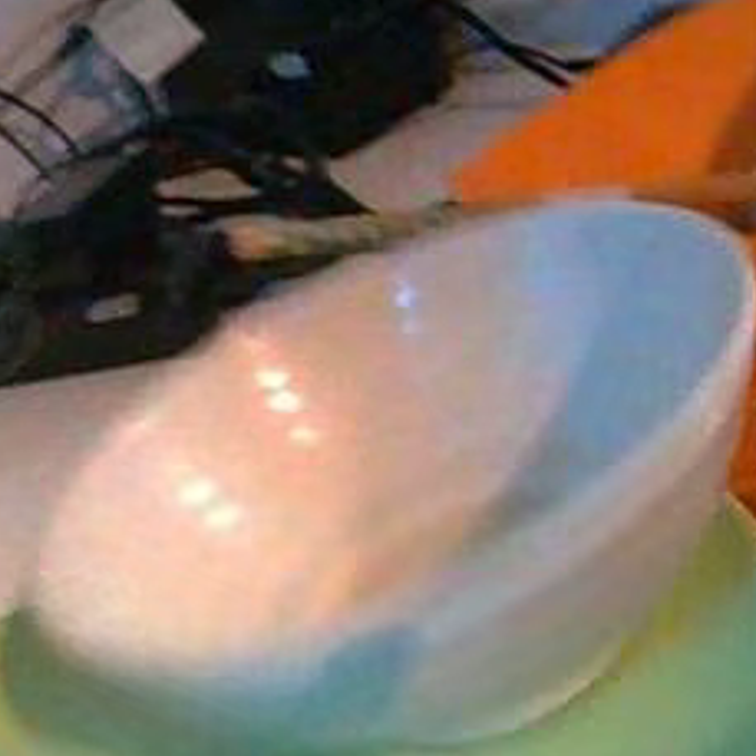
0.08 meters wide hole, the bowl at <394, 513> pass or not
nope
